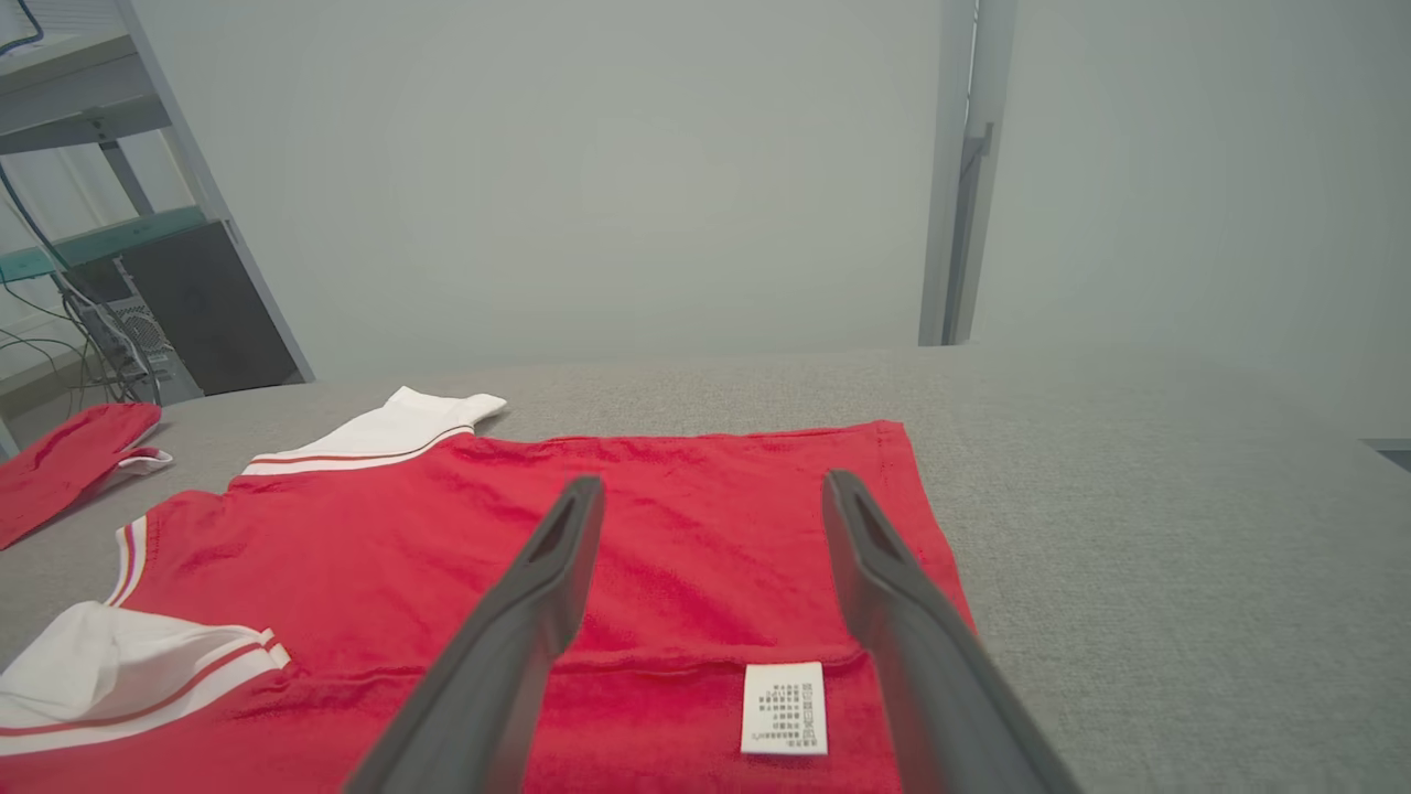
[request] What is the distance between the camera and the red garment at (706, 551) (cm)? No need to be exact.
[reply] Close to 24 cm.
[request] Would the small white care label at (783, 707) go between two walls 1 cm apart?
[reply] No
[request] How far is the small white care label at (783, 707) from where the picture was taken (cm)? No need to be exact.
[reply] Around 17 cm.
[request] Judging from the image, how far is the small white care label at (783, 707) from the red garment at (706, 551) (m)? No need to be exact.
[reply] Somewhere around 0.08 m.
